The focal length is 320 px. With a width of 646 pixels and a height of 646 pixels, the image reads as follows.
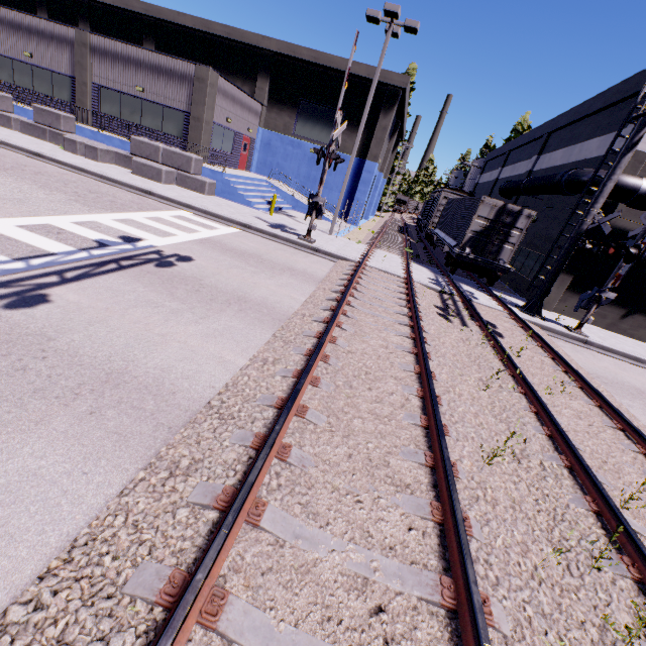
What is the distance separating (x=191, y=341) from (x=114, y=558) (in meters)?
3.44

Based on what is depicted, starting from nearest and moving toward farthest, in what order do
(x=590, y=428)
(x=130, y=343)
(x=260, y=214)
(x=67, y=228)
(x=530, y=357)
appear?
(x=130, y=343) < (x=590, y=428) < (x=67, y=228) < (x=530, y=357) < (x=260, y=214)

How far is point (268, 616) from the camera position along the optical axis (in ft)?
7.58

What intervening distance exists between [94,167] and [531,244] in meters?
24.7

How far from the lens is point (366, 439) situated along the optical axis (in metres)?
4.29

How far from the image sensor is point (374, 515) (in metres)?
3.31

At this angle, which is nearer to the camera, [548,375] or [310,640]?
[310,640]

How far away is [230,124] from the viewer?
886 inches

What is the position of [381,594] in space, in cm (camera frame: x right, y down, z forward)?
(48, 224, 267)

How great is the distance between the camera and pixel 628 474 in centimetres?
543

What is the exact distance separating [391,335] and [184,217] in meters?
10.3

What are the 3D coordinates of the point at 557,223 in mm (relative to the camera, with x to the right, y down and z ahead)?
(12669, -5367, 17438)

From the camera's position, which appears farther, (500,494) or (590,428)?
(590,428)

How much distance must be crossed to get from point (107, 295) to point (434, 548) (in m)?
6.49

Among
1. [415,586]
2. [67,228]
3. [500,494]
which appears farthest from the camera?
[67,228]

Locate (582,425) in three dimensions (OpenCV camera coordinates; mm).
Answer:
(5300, 2089, 6586)

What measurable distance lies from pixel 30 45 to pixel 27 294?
86.2 ft

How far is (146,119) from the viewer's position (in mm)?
20438

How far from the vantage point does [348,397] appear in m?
5.06

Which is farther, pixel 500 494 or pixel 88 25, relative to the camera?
pixel 88 25

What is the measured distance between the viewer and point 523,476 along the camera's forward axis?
15.5ft

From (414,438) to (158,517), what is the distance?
327 centimetres

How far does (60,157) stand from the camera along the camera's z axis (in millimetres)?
15930
